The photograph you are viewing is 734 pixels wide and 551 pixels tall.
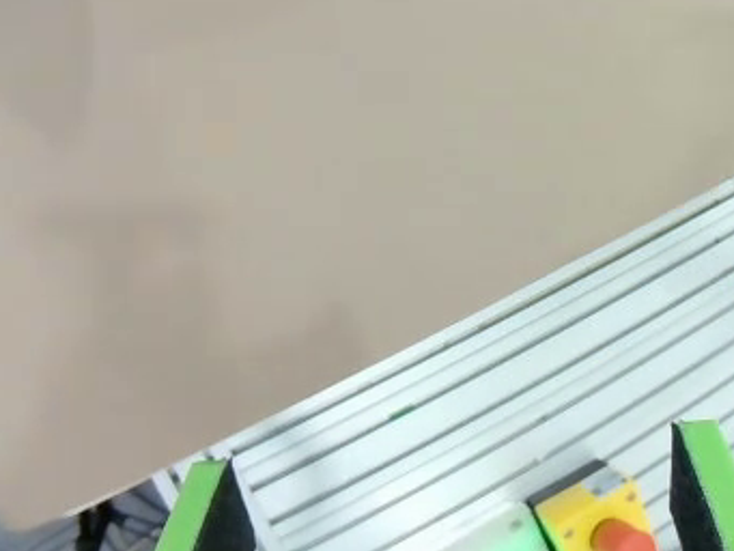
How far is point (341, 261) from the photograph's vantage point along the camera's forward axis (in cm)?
41.7

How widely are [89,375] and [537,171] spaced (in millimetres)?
272

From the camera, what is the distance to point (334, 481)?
1.871 feet

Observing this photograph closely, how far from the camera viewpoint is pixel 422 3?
41.5 cm

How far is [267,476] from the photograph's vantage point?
560 mm

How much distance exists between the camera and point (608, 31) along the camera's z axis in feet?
1.445

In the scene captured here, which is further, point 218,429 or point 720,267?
point 720,267

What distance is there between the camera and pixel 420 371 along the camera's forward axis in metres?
0.578

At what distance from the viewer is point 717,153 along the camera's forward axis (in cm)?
46.3

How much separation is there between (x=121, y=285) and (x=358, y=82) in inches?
6.48

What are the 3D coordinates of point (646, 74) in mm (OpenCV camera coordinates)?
(171, -124, 448)

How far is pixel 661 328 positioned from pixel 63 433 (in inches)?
18.37

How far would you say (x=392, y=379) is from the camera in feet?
1.883

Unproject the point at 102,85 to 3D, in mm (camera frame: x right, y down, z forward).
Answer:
(-139, -97, 383)

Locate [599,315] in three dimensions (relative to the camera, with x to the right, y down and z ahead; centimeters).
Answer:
(18.5, 3.3, 60.4)

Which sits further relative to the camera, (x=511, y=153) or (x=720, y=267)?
(x=720, y=267)

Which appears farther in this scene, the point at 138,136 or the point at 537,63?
the point at 537,63

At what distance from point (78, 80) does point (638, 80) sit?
0.324m

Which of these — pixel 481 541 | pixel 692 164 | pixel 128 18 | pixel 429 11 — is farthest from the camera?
pixel 481 541

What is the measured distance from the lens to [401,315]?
426mm

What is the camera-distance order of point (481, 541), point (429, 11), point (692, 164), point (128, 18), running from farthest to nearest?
point (481, 541), point (692, 164), point (429, 11), point (128, 18)

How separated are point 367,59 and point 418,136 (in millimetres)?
51

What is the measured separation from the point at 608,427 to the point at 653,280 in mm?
127
